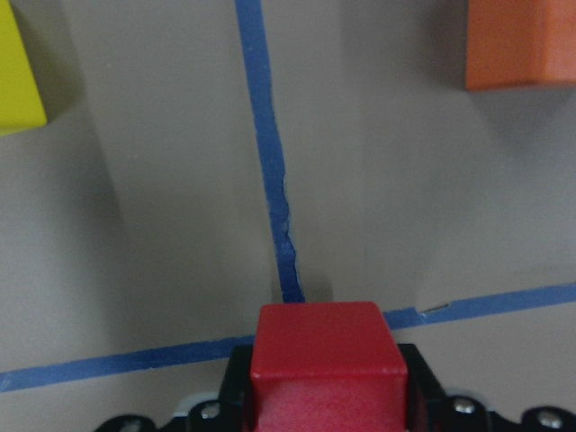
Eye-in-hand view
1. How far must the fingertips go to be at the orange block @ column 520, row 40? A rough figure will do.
13 centimeters.
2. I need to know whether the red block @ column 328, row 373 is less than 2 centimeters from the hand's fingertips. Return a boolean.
False
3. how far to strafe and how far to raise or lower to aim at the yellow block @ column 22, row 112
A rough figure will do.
Roughly 11 centimeters left and 10 centimeters up.
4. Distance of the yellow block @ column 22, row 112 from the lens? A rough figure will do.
Estimated at 15 centimeters.
